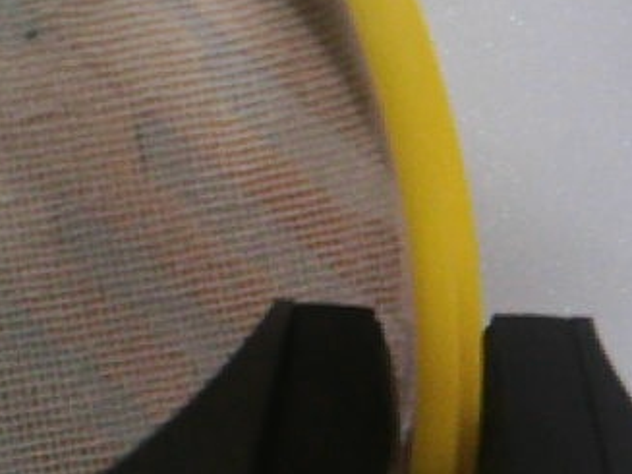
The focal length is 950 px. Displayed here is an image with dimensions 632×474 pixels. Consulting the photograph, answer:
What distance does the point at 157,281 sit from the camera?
0.484ft

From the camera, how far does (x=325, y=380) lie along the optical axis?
0.330 feet

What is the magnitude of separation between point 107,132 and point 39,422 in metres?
0.044

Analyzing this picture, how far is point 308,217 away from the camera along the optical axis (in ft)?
0.467

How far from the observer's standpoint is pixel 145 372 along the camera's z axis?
14.8 centimetres

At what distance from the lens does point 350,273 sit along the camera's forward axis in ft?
0.459

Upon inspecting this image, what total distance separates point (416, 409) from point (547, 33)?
82 mm

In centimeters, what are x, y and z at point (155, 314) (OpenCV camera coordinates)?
(-2.4, 1.1, 14.8)

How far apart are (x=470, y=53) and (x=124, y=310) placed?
6.9 cm

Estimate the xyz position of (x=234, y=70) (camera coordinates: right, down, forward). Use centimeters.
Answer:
(-1.2, -2.5, 14.5)

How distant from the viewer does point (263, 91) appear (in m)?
0.144

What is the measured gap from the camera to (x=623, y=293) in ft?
0.509

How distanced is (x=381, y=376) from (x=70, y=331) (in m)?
0.065

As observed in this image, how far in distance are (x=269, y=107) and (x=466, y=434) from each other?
0.214 ft

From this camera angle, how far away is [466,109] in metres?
0.157

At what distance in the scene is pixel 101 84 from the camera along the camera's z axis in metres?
0.148

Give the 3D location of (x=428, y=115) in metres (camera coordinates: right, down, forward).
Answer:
(0.012, -0.013, 0.098)

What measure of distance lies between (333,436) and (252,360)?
0.045 feet

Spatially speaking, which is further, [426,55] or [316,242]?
[316,242]

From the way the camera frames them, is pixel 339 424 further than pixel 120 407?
No

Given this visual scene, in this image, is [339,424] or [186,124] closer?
[339,424]
